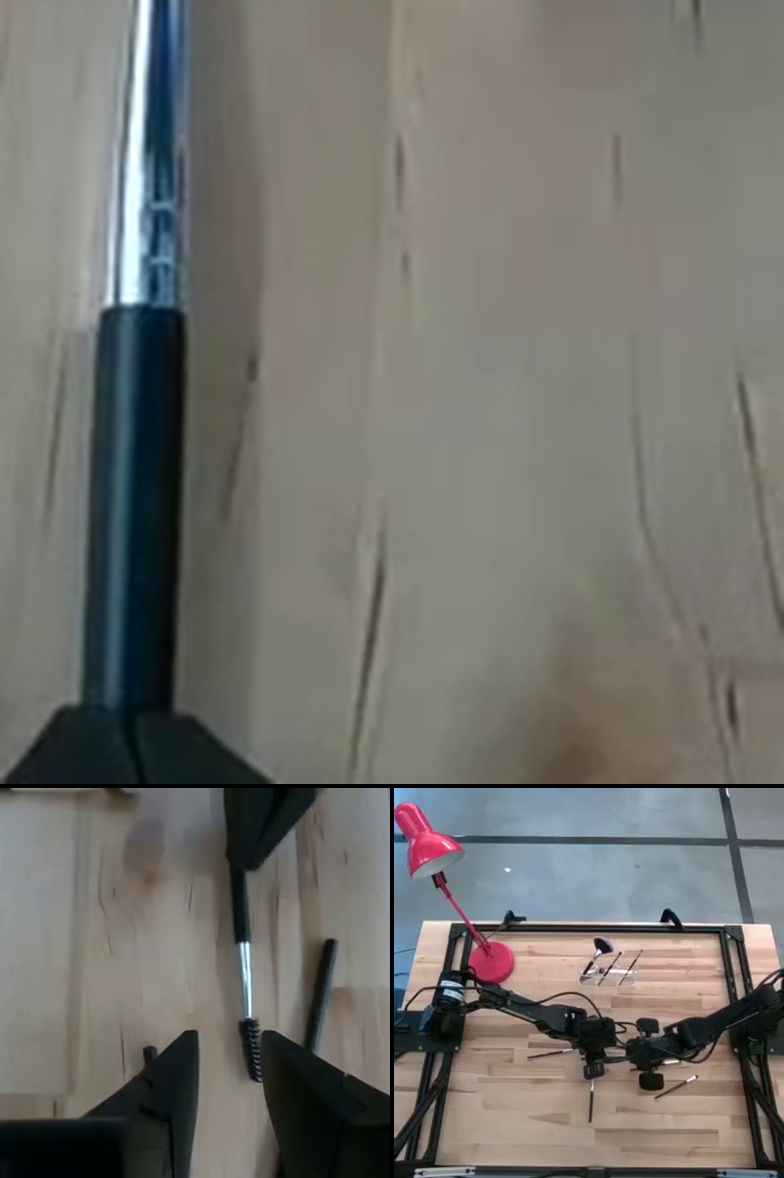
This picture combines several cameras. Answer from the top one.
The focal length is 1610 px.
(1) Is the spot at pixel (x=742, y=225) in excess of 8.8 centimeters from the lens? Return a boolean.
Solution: true
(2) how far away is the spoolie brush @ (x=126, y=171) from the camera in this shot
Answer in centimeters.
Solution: 9.4 centimeters
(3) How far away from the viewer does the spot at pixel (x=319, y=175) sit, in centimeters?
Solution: 9.8 centimeters
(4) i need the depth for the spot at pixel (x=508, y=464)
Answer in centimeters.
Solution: 10.2 centimeters
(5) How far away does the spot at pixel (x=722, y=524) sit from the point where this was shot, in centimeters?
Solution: 11.0 centimeters
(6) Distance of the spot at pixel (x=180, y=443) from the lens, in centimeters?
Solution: 9.3 centimeters
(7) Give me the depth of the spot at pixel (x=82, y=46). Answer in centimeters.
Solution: 9.3 centimeters
